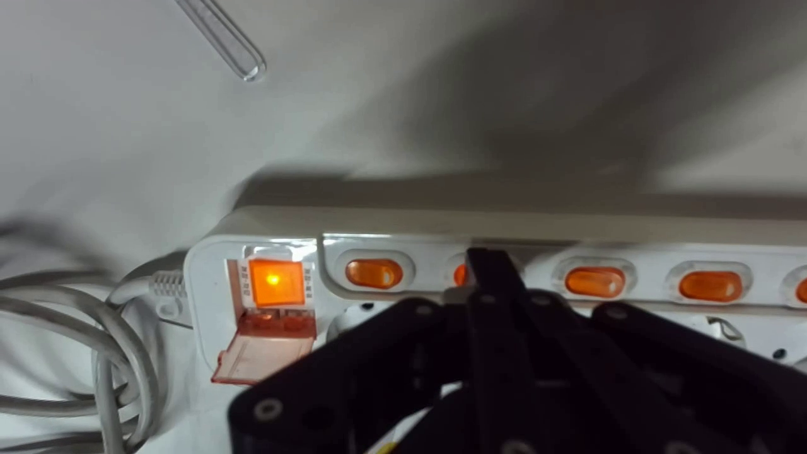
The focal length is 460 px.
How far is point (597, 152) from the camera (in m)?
0.195
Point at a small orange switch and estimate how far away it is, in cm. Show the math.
Pixel: (376, 273)
Edge pixels: (345, 274), (403, 274)
Size in pixels = 403 - 345 = 58 px
Real size ≈ 2.3 cm
Distance from the camera = focal length * real size / size in pixels = 460 * 2.3 / 58 = 18.2 cm
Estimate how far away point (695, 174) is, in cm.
19.6
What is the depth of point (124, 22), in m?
0.185
